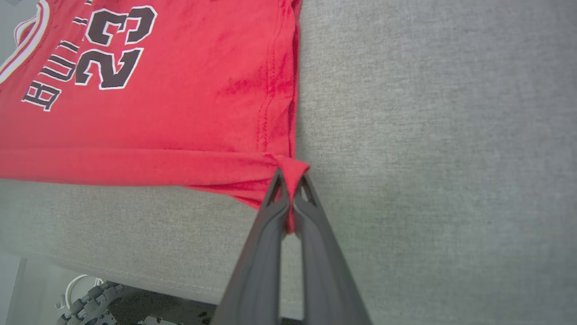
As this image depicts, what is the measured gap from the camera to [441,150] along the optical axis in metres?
0.124

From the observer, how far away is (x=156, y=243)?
0.555ft

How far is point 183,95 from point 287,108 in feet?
0.275

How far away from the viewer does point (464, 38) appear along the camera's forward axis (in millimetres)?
129

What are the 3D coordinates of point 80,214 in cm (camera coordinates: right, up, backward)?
(-18.9, -4.9, -19.3)

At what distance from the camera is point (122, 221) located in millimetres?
179

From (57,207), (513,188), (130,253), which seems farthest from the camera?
(57,207)

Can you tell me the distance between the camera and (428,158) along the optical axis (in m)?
0.125

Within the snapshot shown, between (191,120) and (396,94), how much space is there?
14.0cm

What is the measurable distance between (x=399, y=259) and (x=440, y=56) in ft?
0.400

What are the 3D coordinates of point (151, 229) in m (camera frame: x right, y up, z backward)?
(-0.108, -0.054, -0.171)

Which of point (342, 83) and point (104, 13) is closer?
point (342, 83)

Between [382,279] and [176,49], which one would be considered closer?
[382,279]

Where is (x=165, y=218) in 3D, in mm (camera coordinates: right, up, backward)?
(-94, -45, -168)

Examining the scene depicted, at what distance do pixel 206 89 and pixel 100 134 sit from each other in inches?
4.02

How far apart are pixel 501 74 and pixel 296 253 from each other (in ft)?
0.517

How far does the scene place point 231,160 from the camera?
14.2 centimetres

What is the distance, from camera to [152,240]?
6.71 inches

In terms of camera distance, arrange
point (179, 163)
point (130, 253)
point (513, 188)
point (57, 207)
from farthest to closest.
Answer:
1. point (57, 207)
2. point (130, 253)
3. point (179, 163)
4. point (513, 188)

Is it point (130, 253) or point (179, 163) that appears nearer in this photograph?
point (179, 163)

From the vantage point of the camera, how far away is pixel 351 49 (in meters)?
0.145

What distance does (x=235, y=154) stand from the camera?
0.142 m

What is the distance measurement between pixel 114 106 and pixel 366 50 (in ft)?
0.666
